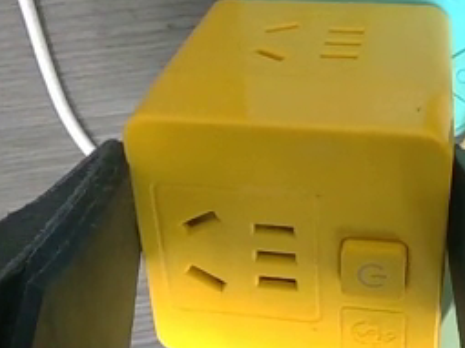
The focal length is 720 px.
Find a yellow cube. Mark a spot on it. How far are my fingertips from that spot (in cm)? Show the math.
Where the fingertips would meet: at (295, 157), depth ≈ 14.9 cm
Yellow cube: at (287, 143), depth ≈ 12.2 cm
Ahead = object depth - fingertip depth = 12.2 - 14.9 = -2.7 cm
Right of the fingertips ≈ -0.1 cm
Down from the fingertips ≈ -0.6 cm
Straight-line distance = √(ahead² + right² + down²) = √((-2.7)² + (-0.1)² + (-0.6)²) = 2.8 cm
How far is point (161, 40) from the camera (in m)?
0.21
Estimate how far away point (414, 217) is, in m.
0.12
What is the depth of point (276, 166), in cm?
12.4
